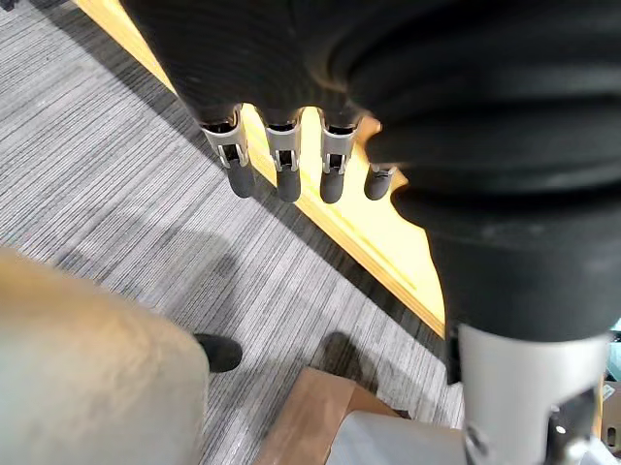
Does the striped grey floor at pixel (117, 194) appear closer to the camera than pixel (264, 322) in this picture?
Answer: Yep.
Which object lies further away from the lens, pixel (354, 101) or pixel (33, 17)?
Answer: Pixel (33, 17).
What's the length of the vector from pixel (161, 47) to the striped grey floor at pixel (117, 194)?
Answer: 0.58 metres.
What's the depth of pixel (282, 331) in this frame?
Answer: 0.64 metres.
How far from the camera would you say pixel (366, 101) is?
Answer: 0.06 metres.
How far is pixel (161, 47) from me, looking through this camera?
Answer: 0.07 metres.
How far off is pixel (377, 425) from whoever took this picture?
Answer: 0.42 metres.
